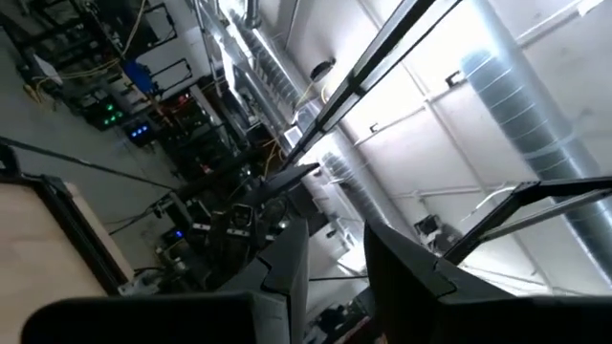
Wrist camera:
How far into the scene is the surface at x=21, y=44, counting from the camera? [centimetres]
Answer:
341
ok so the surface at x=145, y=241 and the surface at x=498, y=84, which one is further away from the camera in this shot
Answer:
surface at x=145, y=241
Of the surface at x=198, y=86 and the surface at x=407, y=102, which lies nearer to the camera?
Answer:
surface at x=407, y=102
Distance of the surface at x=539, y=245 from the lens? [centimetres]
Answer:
281
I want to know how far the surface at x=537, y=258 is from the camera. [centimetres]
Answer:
293
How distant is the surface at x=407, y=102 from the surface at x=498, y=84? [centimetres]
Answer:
149
